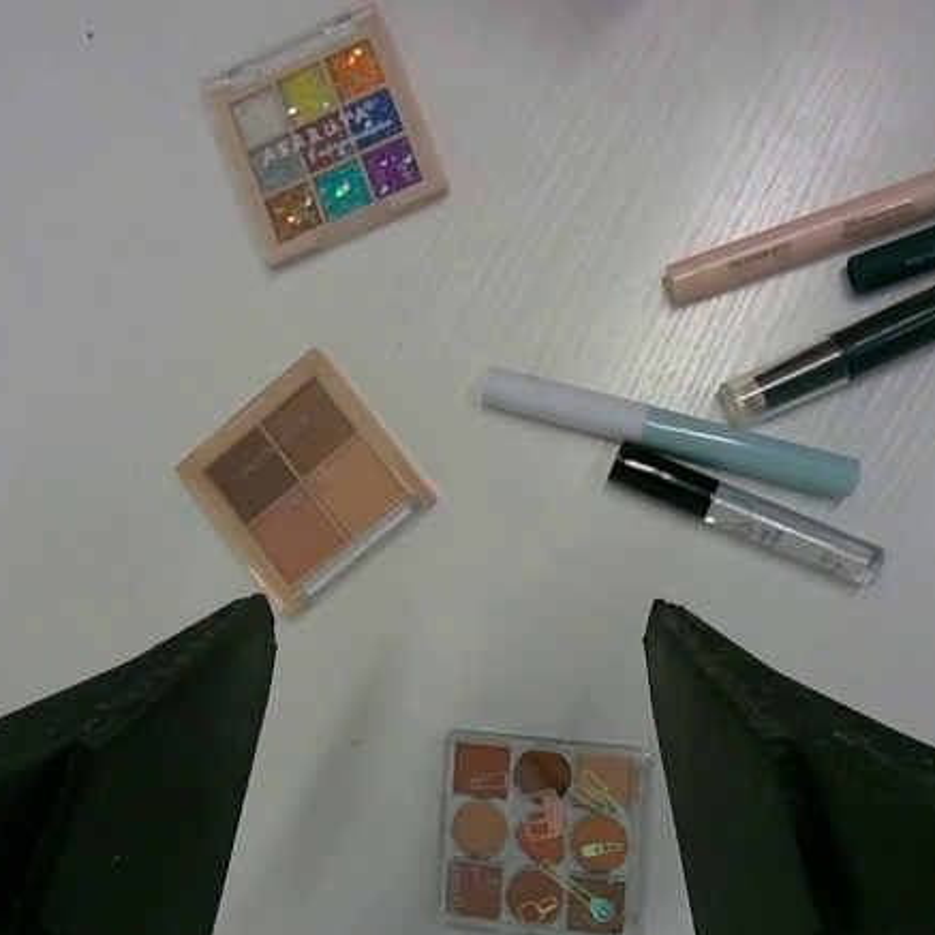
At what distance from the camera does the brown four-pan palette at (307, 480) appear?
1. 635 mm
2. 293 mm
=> 2
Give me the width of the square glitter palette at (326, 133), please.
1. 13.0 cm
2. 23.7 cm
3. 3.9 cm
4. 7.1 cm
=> 4
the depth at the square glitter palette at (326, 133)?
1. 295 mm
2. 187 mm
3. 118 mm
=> 1
